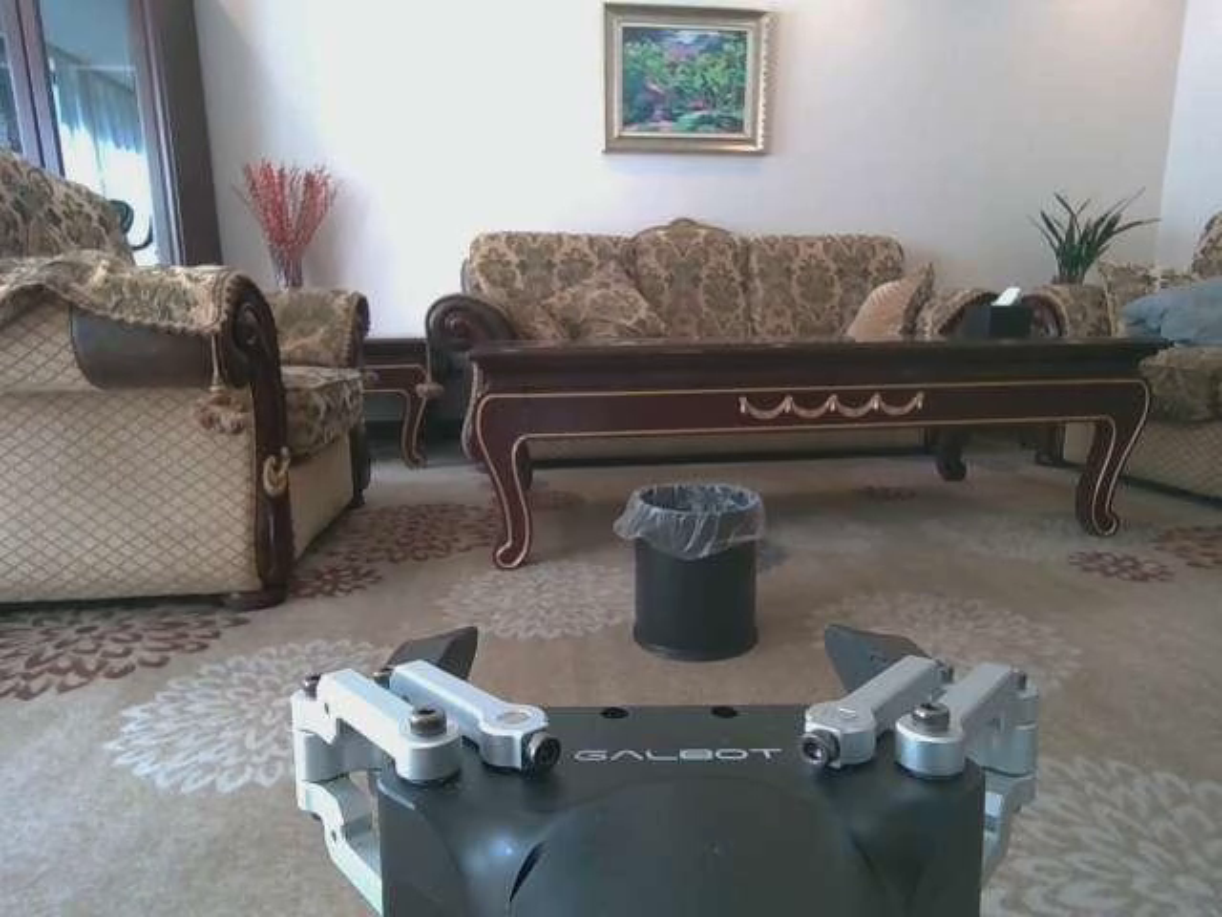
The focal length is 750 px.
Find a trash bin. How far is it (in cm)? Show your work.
Position in the image: (694, 533)
Edge pixels: (636, 572), (755, 572)
Apparent size = 755 - 636 = 119 px
Actual size ~ 20.0 cm
Distance = focal length * actual size / apparent size = 750 * 20.0 / 119 = 126.1 cm
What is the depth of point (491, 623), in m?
1.44
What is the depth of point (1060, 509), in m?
2.21
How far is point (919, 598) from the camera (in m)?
1.53
